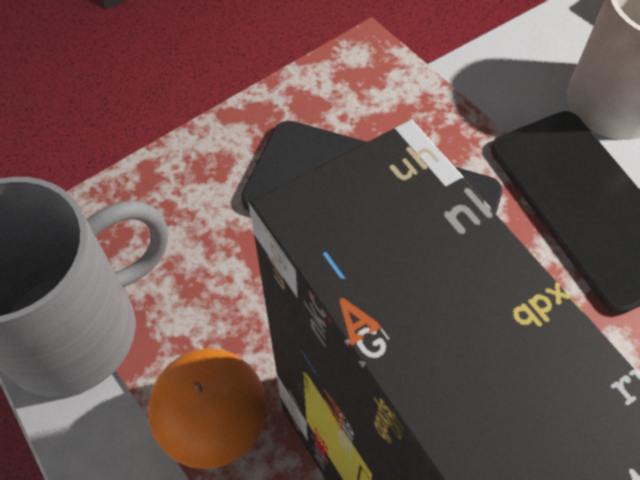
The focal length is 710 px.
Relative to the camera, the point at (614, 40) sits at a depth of 44.4 centimeters.
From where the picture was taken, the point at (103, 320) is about 37.3 centimeters away.
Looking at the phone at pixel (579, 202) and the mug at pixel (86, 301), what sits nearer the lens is the mug.
